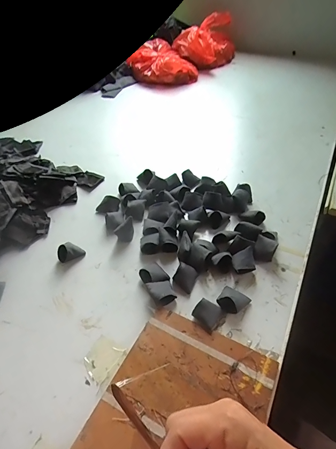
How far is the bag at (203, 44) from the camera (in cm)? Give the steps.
Edges: (172, 46), (234, 46)
Physical size ≈ 22.7 cm
Size in the image = 234 - 172 = 62 px
Focal length ≈ 300 px
Distance = focal length × physical size / size in the image = 300 × 22.7 / 62 = 109.8 cm
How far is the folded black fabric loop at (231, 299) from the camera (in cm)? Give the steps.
Edges: (223, 288), (248, 304)
Physical size ≈ 4.4 cm
Size in the image = √((248 - 223)² + (304 - 288)²) = 30 px
Distance = focal length × physical size / size in the image = 300 × 4.4 / 30 = 44.0 cm
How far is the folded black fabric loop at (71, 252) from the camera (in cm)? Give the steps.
Edges: (57, 252), (85, 252)
Physical size ≈ 5.0 cm
Size in the image = 85 - 57 = 28 px
Distance = focal length × physical size / size in the image = 300 × 5.0 / 28 = 53.6 cm
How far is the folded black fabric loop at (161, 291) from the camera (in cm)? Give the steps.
Edges: (155, 281), (166, 305)
Physical size ≈ 3.9 cm
Size in the image = √((166 - 155)² + (305 - 281)²) = 26 px
Distance = focal length × physical size / size in the image = 300 × 3.9 / 26 = 45.0 cm
